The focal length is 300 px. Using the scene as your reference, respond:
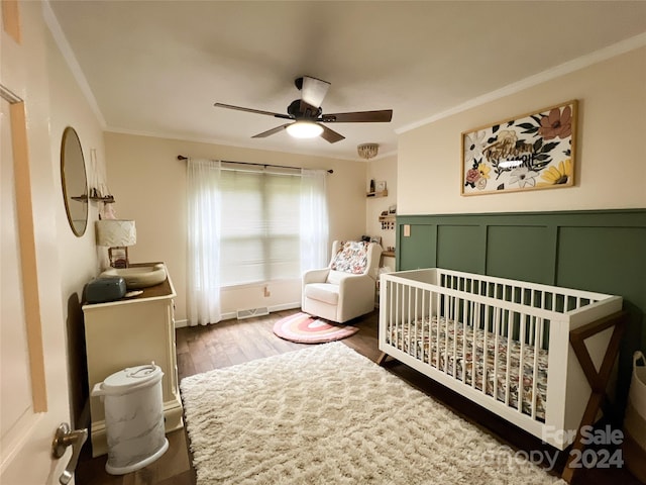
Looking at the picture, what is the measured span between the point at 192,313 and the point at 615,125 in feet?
13.7

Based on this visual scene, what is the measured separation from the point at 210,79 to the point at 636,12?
2.49 m

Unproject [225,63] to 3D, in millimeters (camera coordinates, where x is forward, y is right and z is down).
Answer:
(1962, -640, -1176)

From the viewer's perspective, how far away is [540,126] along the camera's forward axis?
2166mm

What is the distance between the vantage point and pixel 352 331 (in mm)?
3414

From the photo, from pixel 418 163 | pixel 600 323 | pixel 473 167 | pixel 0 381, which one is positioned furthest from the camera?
pixel 418 163

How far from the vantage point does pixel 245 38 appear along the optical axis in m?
1.72

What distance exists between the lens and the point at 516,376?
1.73 metres

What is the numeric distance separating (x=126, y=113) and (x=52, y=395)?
299 cm

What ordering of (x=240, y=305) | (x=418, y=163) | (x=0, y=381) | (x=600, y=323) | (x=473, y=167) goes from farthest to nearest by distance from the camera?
1. (x=240, y=305)
2. (x=418, y=163)
3. (x=473, y=167)
4. (x=600, y=323)
5. (x=0, y=381)

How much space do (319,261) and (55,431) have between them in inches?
155

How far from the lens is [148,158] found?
11.2 feet

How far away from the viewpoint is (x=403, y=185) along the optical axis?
3330 millimetres

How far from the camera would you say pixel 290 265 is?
438 centimetres

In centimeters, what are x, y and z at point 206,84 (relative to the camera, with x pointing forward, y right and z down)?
(225, -88, -119)

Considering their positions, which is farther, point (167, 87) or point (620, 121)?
point (167, 87)

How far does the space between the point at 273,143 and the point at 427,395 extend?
3273 mm

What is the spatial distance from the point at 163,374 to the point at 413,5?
238 cm

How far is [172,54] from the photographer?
1.86 m

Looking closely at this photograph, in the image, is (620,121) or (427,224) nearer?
(620,121)

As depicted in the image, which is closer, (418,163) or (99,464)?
(99,464)

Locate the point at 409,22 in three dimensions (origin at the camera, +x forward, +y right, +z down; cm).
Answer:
(158, 46, -116)

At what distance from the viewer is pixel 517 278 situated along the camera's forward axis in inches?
92.4
